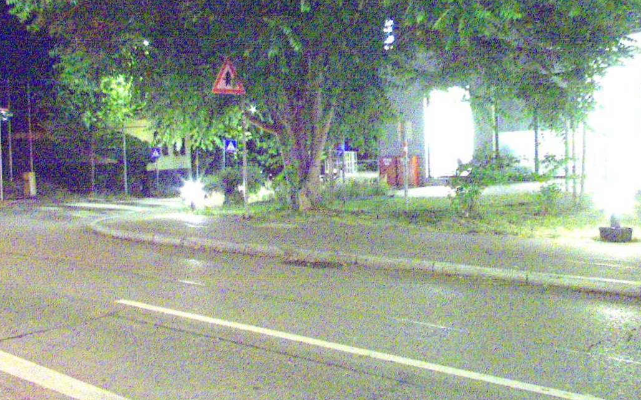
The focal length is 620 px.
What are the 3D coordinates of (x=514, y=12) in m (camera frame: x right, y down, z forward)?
(2.48, -2.36, 8.20)

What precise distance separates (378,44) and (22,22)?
6.17 m

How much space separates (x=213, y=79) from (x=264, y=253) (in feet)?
15.9

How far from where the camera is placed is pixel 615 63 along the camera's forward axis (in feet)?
41.0

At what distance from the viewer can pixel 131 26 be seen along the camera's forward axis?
11.6 metres

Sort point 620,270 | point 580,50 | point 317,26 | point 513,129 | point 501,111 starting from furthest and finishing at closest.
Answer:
point 513,129 > point 501,111 > point 580,50 > point 317,26 > point 620,270

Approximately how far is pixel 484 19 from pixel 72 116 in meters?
25.4

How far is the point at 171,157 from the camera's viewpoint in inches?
1801

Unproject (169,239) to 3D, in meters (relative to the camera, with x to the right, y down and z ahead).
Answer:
(-2.59, 0.66, 10.45)

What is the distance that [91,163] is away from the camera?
121 feet

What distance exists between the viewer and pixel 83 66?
12.3 metres

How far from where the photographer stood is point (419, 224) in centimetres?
1142

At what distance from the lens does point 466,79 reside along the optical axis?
13.0 m

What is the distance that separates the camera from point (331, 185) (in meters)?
17.7

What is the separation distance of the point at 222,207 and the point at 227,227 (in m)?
4.38

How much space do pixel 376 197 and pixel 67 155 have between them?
997 inches

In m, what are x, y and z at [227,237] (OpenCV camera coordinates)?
(-1.57, 0.60, 10.36)

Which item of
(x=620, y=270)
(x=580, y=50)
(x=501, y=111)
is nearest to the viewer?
(x=620, y=270)

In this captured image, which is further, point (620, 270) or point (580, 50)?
point (580, 50)

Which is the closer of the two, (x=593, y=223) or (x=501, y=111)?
(x=593, y=223)

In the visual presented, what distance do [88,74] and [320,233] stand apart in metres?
6.51

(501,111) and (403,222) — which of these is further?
(501,111)

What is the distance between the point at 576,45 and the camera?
38.1ft
